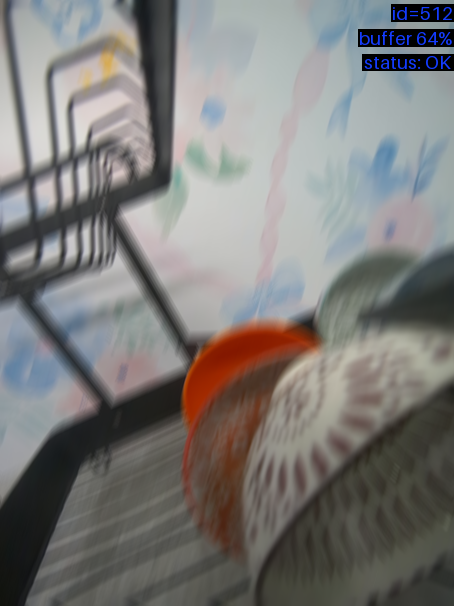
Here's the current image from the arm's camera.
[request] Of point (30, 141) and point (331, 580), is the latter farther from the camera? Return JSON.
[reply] {"result": false}
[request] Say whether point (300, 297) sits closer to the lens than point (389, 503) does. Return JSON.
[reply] {"result": false}
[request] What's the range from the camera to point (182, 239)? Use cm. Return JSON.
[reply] {"result_cm": 38.3}
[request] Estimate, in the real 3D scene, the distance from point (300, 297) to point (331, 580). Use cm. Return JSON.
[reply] {"result_cm": 38.6}
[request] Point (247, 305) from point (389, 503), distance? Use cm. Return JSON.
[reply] {"result_cm": 33.1}
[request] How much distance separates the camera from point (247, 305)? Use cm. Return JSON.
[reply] {"result_cm": 41.9}
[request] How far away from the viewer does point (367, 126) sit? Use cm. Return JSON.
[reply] {"result_cm": 44.4}
